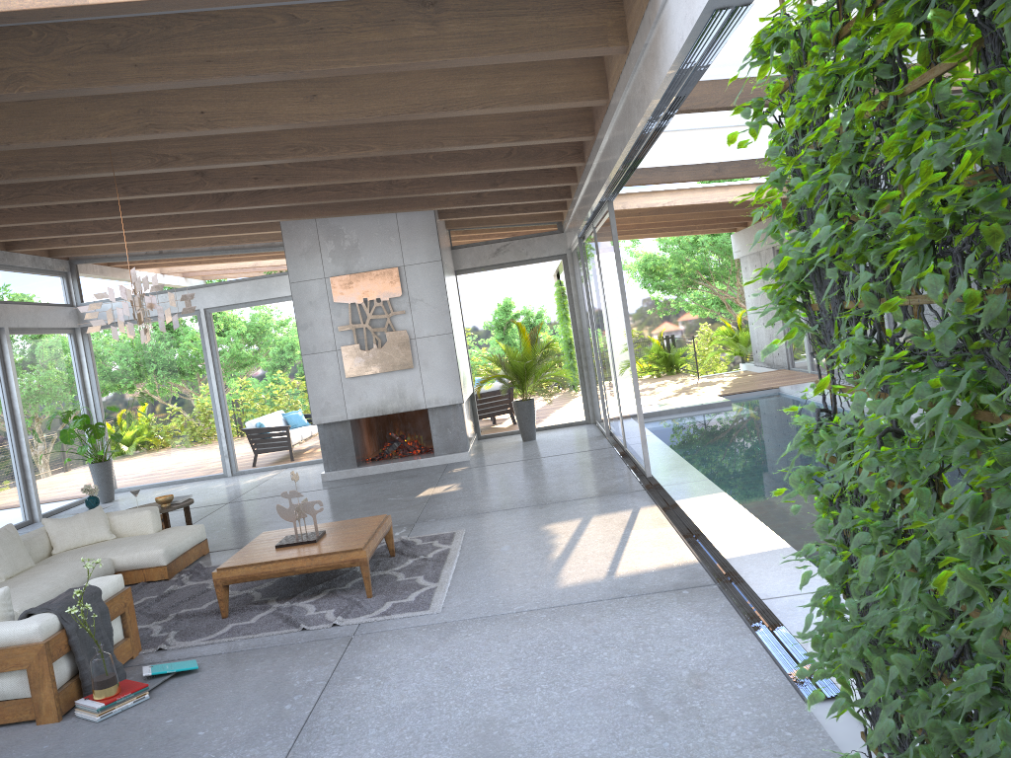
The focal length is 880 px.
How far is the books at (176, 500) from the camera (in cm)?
875.9
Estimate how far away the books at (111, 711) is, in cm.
456.1
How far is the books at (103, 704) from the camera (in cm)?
456.8
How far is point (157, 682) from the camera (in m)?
4.845
